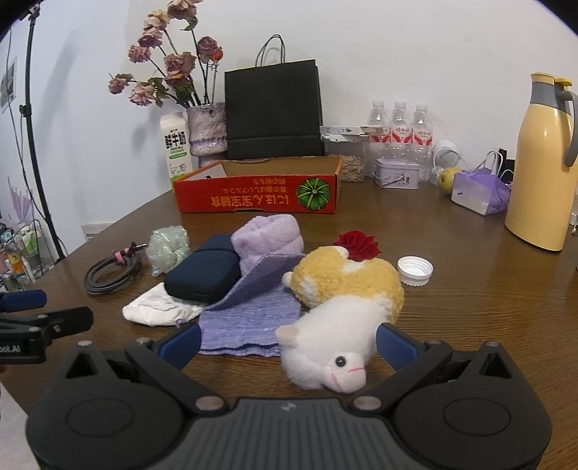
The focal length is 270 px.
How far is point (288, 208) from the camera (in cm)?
47.4
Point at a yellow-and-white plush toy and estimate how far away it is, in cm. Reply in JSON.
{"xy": [328, 348], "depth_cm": 15.8}
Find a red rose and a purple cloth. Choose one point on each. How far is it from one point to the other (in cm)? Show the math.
Red rose: pixel (362, 247), depth ≈ 29.5 cm
Purple cloth: pixel (239, 325), depth ≈ 22.6 cm
Gap in the image plane ≈ 14.4 cm
Depth gap = 29.5 - 22.6 = 6.9 cm
Straight-line distance = √(gap in the image plane² + depth gap²) = √(14.4² + 6.9²) = 16.0 cm
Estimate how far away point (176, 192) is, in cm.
50.4
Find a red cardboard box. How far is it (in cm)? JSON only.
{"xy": [292, 183], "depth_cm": 44.7}
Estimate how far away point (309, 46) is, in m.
0.58
